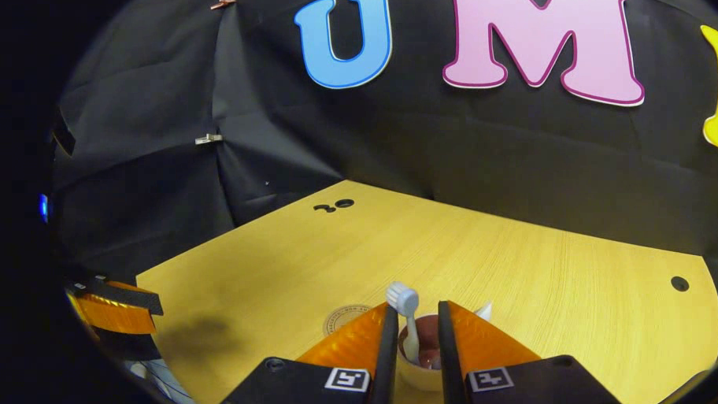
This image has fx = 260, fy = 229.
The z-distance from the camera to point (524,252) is 15.0 in.
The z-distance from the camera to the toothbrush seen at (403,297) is 5.2 in.
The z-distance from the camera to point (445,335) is 4.0 in.
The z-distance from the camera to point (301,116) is 30.0 in.
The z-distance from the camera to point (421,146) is 21.3 in.
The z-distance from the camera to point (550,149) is 13.5 in.
